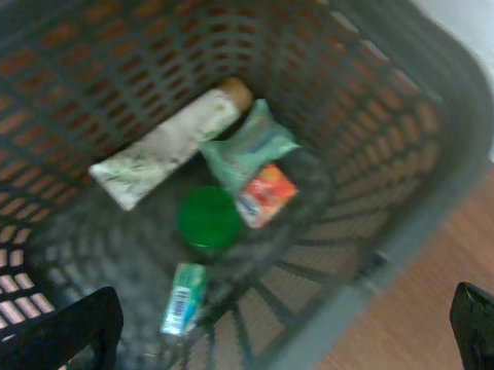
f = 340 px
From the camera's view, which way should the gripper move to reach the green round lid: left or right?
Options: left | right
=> left
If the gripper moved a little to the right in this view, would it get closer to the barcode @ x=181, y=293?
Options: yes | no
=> no
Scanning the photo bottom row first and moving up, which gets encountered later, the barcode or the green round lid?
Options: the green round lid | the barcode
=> the green round lid
